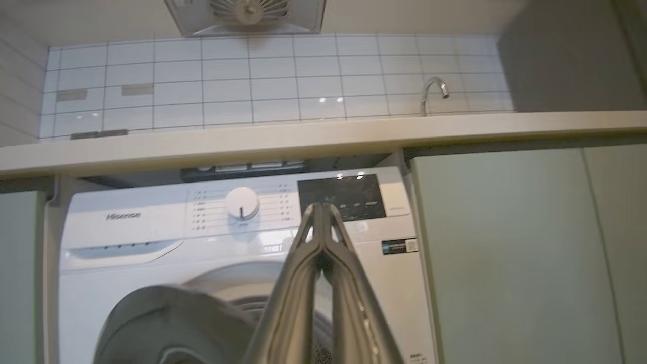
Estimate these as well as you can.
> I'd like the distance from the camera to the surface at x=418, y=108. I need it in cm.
That's 67.1 centimeters.
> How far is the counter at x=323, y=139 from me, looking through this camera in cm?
About 40.1 centimeters.
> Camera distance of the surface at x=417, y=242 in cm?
The depth is 42.8 centimeters.
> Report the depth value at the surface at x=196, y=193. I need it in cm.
39.1 centimeters or so.
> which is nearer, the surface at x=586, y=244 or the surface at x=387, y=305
The surface at x=387, y=305, it seems.
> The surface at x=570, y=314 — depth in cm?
Around 45.7 centimeters.
